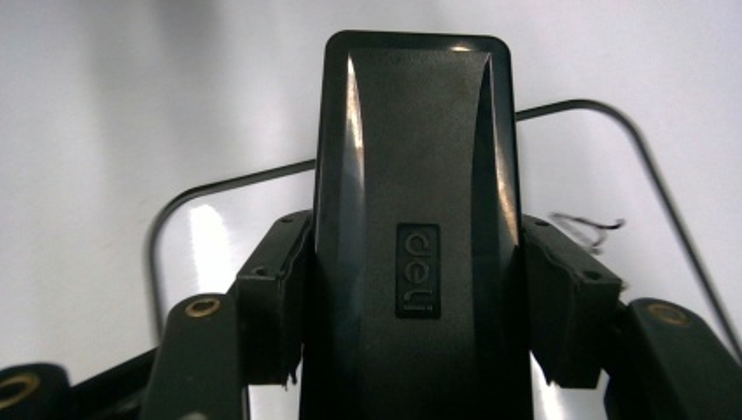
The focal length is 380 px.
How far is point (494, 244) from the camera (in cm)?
7.8
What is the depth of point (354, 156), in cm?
8.3
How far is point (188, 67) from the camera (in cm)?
13.4
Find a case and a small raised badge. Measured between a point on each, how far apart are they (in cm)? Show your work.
Case: at (412, 228), depth ≈ 7.9 cm
Small raised badge: at (417, 270), depth ≈ 7.7 cm
Gap across the image ≈ 0.8 cm
Depth gap = 7.9 - 7.7 = 0.2 cm
Total distance = √(gap across the image² + depth gap²) = √(0.8² + 0.2²) = 0.8 cm
